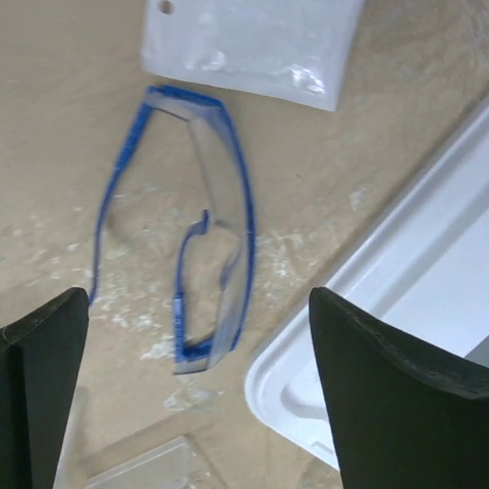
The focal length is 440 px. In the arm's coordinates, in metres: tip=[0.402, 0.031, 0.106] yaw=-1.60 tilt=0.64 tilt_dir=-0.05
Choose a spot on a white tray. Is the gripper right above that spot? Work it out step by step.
White tray: at (476, 266)
Going straight down, the gripper lands at: (197, 234)
Error right in the image ≈ 0.150 m
Error up in the image ≈ -0.015 m
Image right, in the arm's axes = (cos(yaw), sin(yaw)) = (cos(-1.60), sin(-1.60)) = (-0.029, -1.000)
Image up, in the arm's axes = (-sin(yaw), cos(yaw)) = (1.000, -0.029)
Move = error right * image right + error up * image up = 0.150 * (-0.029, -1.000) + (-0.015) * (1.000, -0.029) = (-0.019, -0.150) m
Target = tip + move = (0.402, 0.031) + (-0.019, -0.150) = (0.383, -0.119) m
Length of the move = sqrt((-0.019)^2 + (-0.150)^2) = 0.151 m
Lined up (within 0.02 m)? 0.151 >= 0.02, so no
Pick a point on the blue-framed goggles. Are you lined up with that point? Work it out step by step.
Blue-framed goggles: at (218, 219)
Going straight down, the gripper lands at: (197, 234)
Error right in the image ≈ 0.012 m
Error up in the image ≈ 0.009 m
Image right, in the arm's axes = (cos(yaw), sin(yaw)) = (cos(-1.60), sin(-1.60)) = (-0.029, -1.000)
Image up, in the arm's axes = (-sin(yaw), cos(yaw)) = (1.000, -0.029)
Move = error right * image right + error up * image up = 0.012 * (-0.029, -1.000) + 0.009 * (1.000, -0.029) = (0.009, -0.012) m
Target = tip + move = (0.402, 0.031) + (0.009, -0.012) = (0.411, 0.019) m
Length of the move = sqrt(0.009^2 + (-0.012)^2) = 0.015 m
Lined up (within 0.02 m)? 0.015 < 0.02, so yes
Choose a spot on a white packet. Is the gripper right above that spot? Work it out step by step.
White packet: at (252, 41)
Going straight down, the gripper lands at: (197, 234)
Error right in the image ≈ 0.026 m
Error up in the image ≈ 0.096 m
Image right, in the arm's axes = (cos(yaw), sin(yaw)) = (cos(-1.60), sin(-1.60)) = (-0.029, -1.000)
Image up, in the arm's axes = (-sin(yaw), cos(yaw)) = (1.000, -0.029)
Move = error right * image right + error up * image up = 0.026 * (-0.029, -1.000) + 0.096 * (1.000, -0.029) = (0.095, -0.029) m
Target = tip + move = (0.402, 0.031) + (0.095, -0.029) = (0.497, 0.002) m
Length of the move = sqrt(0.095^2 + (-0.029)^2) = 0.099 m
Lined up (within 0.02 m)? 0.099 >= 0.02, so no
